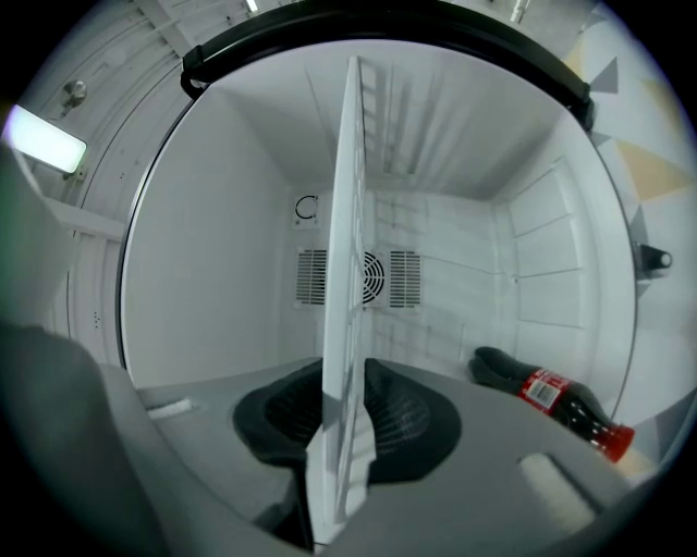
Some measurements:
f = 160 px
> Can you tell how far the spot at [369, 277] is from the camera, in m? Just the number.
0.245
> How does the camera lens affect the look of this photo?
It gives a wide fisheye view with curved lines and dark corners.
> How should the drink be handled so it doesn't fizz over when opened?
Move it gently and don't shake it
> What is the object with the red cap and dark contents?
A bottle of cola
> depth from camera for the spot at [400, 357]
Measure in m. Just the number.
0.231
